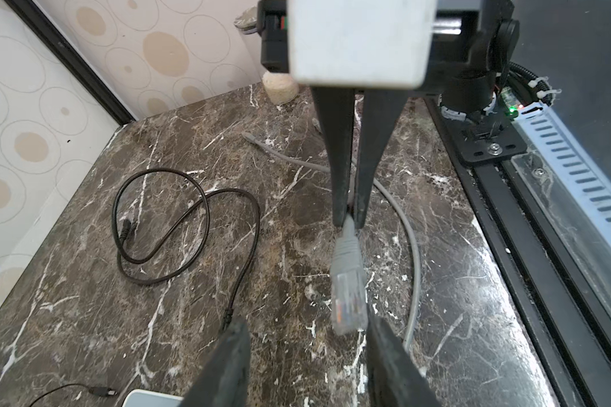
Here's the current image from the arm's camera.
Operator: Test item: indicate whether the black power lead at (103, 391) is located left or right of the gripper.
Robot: Left, I think.
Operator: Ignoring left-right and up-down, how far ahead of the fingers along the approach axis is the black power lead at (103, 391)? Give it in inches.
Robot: Approximately 4.7 inches.
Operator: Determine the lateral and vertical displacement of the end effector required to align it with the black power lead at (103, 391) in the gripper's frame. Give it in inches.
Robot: It's 8.7 inches to the left and 10.0 inches down in the gripper's frame.
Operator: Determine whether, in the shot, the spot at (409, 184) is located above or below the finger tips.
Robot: In the shot, the spot at (409, 184) is above the finger tips.
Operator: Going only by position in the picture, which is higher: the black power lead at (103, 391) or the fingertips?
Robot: The fingertips are higher in the picture.
